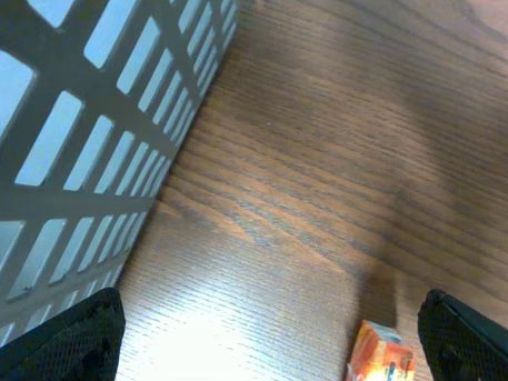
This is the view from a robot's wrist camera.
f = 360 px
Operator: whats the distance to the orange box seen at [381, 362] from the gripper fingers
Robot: The Euclidean distance from the gripper fingertips to the orange box is 0.159 m.
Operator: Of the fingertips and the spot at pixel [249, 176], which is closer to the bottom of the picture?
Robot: The fingertips are nearer the bottom of the picture than the spot at pixel [249, 176].
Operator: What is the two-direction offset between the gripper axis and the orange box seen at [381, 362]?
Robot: In the tool frame, pointing the fingers straight at the orange box seen at [381, 362] calls for a shift of 0.068 m to the right and 0.121 m down.
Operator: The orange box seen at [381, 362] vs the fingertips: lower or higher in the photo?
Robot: The orange box seen at [381, 362] is lower in the photo.
